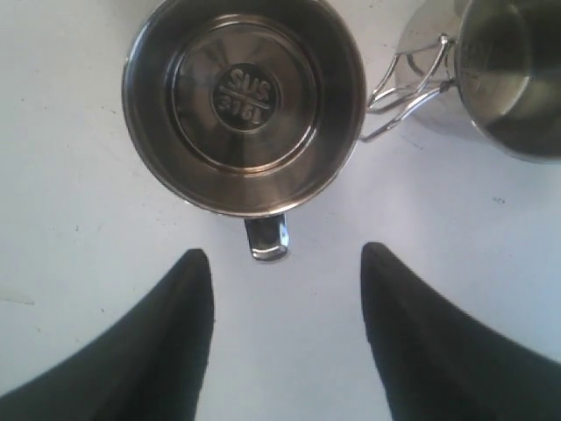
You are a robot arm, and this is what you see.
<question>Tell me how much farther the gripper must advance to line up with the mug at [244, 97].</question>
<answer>About 0.118 m.</answer>
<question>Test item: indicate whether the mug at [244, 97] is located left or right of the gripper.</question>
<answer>Left.</answer>
